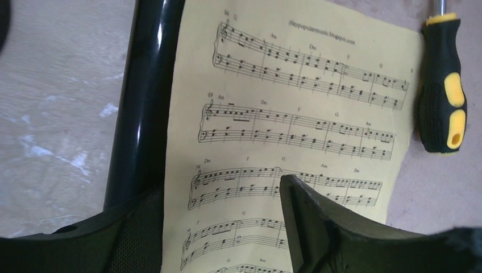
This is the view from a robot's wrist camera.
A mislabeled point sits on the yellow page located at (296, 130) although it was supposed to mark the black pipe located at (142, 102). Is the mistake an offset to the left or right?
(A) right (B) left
A
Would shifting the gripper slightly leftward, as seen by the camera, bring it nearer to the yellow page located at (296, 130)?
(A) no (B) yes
A
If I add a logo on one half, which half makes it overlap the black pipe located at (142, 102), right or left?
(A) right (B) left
B
